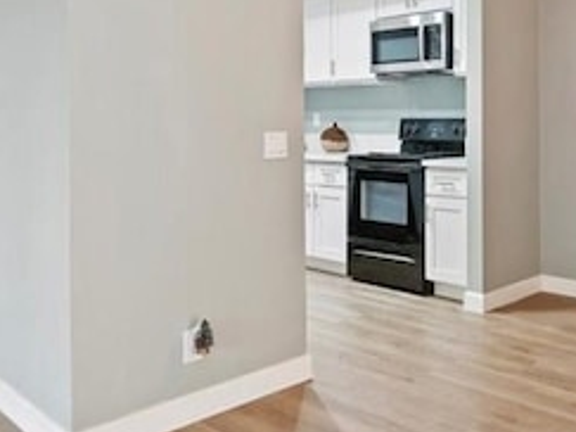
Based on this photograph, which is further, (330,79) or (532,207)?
(330,79)

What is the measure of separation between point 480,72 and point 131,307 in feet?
8.32

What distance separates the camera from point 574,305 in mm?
4343

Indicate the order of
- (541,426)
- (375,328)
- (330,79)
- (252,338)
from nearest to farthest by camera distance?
(541,426) → (252,338) → (375,328) → (330,79)

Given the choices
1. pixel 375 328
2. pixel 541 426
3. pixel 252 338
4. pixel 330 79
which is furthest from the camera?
pixel 330 79

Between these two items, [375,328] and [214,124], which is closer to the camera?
[214,124]

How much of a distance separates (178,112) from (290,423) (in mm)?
1305

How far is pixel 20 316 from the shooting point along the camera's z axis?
3.13m

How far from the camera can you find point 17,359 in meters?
3.17

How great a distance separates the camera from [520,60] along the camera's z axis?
175 inches

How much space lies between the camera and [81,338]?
9.06ft

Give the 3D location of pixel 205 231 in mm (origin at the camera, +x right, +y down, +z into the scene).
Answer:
(-305, 49, 3001)

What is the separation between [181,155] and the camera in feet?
9.54

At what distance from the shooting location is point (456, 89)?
17.5 feet

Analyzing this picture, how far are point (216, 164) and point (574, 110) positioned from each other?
2633mm

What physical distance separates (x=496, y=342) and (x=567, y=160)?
1.49 metres

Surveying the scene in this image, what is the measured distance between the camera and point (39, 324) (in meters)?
2.96

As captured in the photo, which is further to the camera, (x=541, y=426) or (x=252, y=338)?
(x=252, y=338)

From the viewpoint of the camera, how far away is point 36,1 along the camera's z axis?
283 centimetres

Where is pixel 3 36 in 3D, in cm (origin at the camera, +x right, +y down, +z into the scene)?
(-112, -75, 314)

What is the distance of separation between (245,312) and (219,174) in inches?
23.9

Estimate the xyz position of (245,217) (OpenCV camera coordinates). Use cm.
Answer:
(-15, -1, 311)

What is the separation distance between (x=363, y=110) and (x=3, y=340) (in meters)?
3.68
